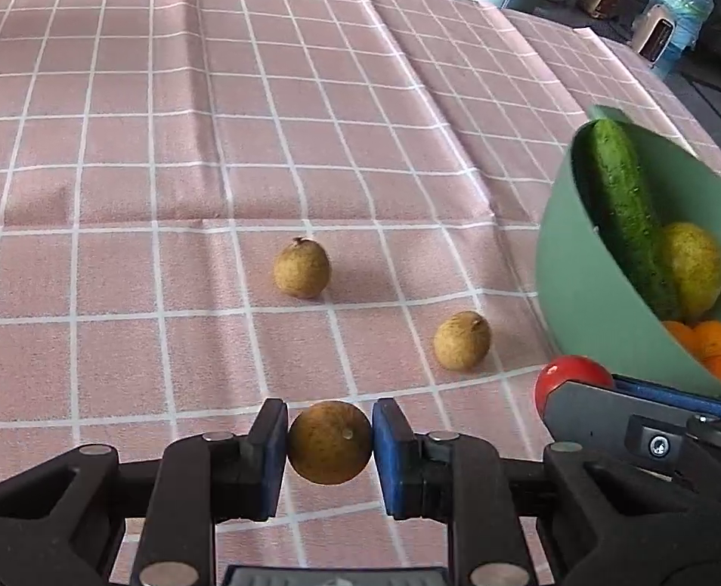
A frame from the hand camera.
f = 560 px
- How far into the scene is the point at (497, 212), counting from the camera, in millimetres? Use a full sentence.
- Along the camera's viewing axis, the point at (497, 212) is 335mm out.
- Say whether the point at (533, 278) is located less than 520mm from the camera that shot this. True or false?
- True.
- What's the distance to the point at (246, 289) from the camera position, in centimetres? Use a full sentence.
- From where the picture was taken, the point at (246, 289) is about 25.1cm away.
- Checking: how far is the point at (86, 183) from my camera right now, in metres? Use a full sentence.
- Seen from the camera, the point at (86, 183) lies at a depth of 0.253m.
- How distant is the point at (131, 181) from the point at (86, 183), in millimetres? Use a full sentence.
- The 3D distance between the point at (86, 183) and the point at (131, 181) comes to 23mm.
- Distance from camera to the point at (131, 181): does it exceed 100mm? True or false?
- True.
